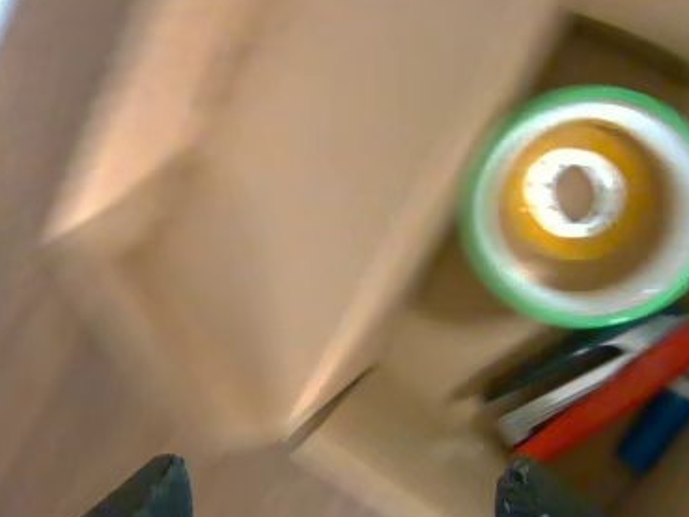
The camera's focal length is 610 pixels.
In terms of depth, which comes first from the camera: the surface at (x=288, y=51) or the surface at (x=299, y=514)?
surface at (x=288, y=51)
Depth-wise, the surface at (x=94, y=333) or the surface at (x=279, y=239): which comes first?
surface at (x=279, y=239)
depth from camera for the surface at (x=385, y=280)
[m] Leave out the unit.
0.204
